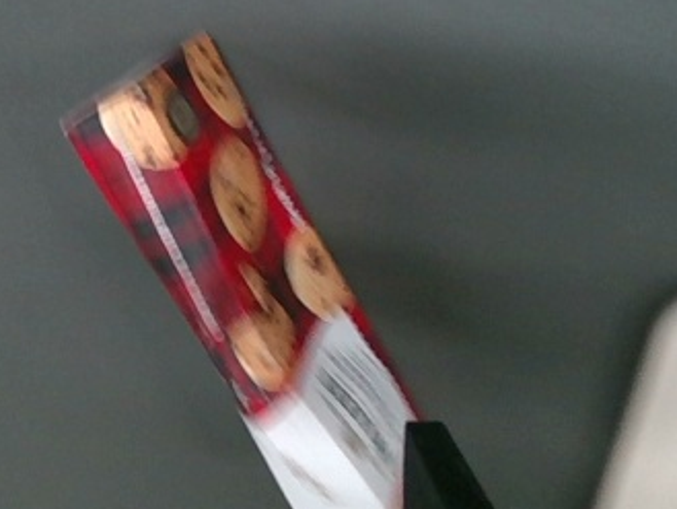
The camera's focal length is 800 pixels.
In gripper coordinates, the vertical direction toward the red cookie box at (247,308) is down.
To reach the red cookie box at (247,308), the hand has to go right.
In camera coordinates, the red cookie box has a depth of 33 cm.
